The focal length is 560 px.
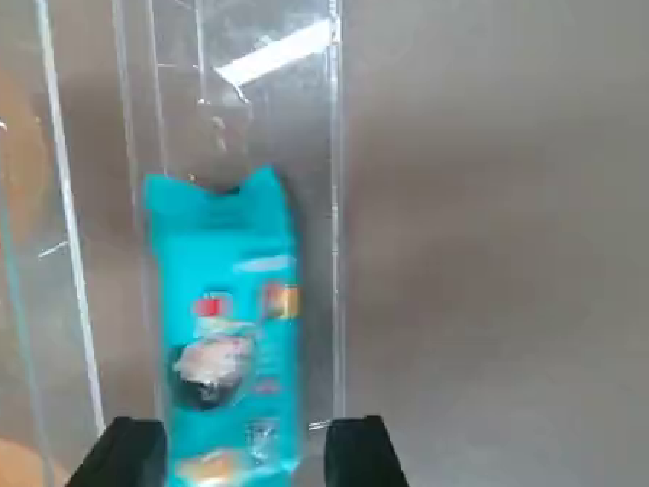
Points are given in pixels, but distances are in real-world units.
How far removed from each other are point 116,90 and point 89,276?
0.266ft

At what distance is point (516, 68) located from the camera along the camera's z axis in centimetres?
20.9

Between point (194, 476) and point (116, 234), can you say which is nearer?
point (194, 476)

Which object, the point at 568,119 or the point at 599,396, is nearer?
the point at 568,119

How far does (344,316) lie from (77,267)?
11.9 cm

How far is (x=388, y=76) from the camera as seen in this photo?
21.2 centimetres

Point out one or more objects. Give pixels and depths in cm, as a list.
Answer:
- chips (228,344): 18.6 cm

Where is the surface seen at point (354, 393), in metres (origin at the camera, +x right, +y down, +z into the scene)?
(0.013, 0.066, 0.245)

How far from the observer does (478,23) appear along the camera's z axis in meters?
0.206

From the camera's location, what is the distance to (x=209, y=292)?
0.598 ft

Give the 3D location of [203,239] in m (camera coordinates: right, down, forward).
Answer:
(-0.039, -0.001, 0.180)

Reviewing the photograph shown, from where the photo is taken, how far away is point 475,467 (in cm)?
25.0

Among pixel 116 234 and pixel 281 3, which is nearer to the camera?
pixel 281 3

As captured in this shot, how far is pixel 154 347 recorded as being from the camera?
9.72 inches

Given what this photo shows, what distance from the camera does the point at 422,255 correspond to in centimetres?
22.8

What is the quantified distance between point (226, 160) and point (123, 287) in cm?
7.4

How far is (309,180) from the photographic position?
0.224 meters

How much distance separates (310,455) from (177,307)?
0.112m
